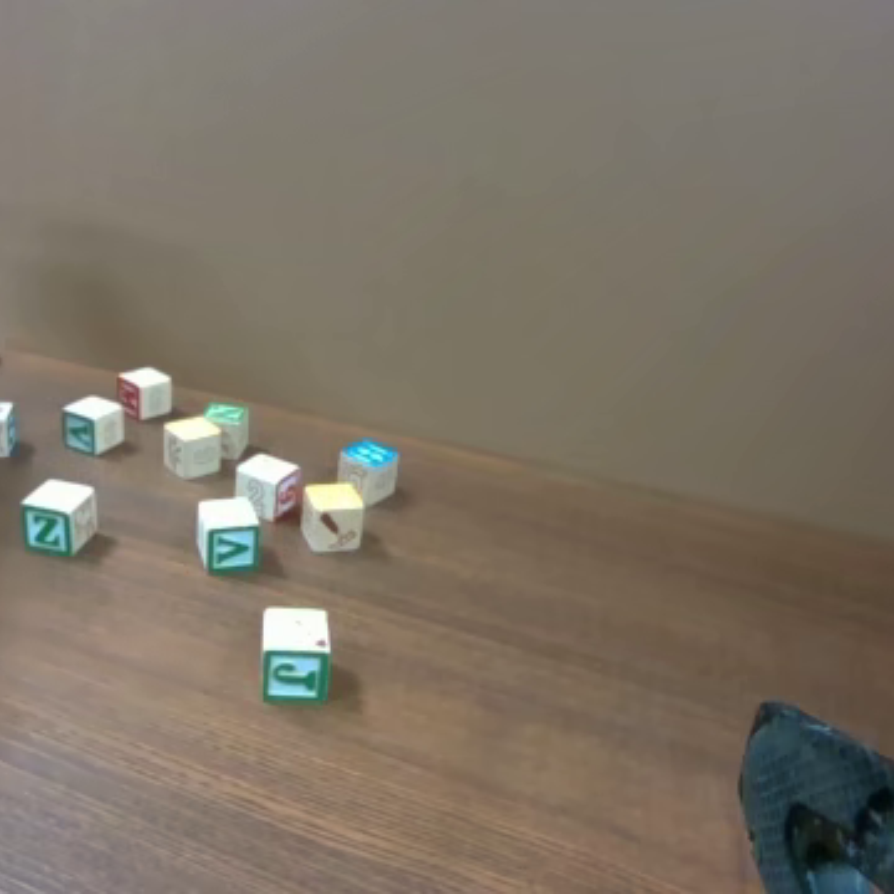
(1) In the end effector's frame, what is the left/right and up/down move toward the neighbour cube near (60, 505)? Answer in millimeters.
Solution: The gripper should go 164mm to the left and 143mm down.
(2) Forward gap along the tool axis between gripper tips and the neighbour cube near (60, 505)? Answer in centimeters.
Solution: About 32cm, forward only.
